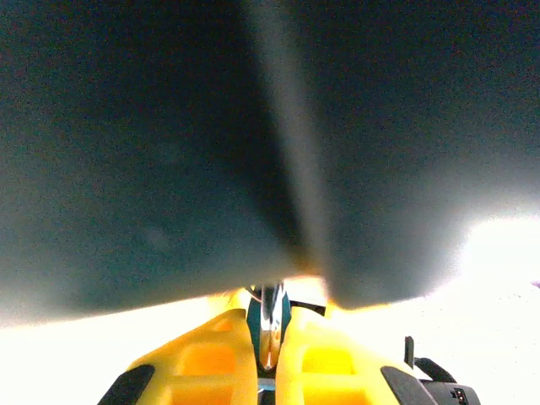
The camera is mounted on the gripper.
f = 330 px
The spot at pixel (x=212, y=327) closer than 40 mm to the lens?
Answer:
nope
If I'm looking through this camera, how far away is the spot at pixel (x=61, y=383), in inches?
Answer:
6.3 in
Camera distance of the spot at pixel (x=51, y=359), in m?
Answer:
0.152 m
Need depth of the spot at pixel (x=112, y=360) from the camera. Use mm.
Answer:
199 mm
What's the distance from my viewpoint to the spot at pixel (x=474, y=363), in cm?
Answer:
62.7 cm
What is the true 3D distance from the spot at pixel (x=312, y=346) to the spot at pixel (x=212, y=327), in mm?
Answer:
24 mm
